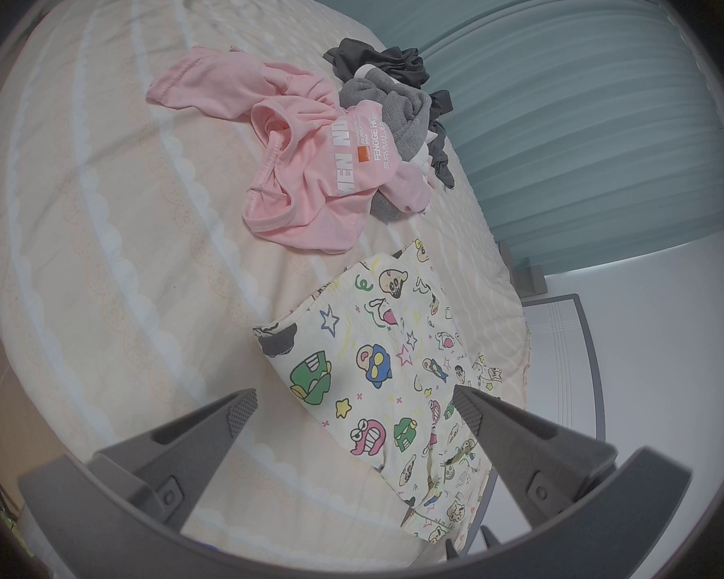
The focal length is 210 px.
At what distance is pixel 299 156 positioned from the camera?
0.198 metres

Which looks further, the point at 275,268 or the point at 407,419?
the point at 407,419

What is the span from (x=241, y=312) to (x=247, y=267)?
0.038m

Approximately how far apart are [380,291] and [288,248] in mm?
112

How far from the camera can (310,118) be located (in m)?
0.187

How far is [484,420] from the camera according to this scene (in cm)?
6.7

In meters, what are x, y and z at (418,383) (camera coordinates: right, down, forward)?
(0.079, 0.131, 0.273)

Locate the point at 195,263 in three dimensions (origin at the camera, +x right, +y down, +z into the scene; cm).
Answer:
(-12.4, -2.0, 12.9)

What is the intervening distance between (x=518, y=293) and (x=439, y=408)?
52.28 inches

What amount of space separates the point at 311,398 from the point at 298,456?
61mm

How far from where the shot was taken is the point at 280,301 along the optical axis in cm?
17.5

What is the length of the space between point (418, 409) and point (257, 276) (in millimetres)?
261

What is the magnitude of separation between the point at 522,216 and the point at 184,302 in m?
1.700

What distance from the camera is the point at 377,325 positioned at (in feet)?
0.760

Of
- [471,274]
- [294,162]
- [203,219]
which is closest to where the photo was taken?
[203,219]

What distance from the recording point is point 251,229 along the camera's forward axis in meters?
0.163

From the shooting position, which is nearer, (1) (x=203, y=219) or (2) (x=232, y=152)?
(1) (x=203, y=219)

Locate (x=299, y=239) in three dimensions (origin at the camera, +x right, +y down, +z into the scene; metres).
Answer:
(-0.058, -0.046, 0.186)

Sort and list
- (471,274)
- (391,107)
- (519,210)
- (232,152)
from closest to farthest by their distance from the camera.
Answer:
(232,152)
(391,107)
(471,274)
(519,210)

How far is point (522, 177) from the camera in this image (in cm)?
102.3

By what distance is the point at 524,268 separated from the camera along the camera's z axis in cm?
134.4

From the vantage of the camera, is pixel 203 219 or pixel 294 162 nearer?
pixel 203 219

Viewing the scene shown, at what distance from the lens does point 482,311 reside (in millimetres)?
594
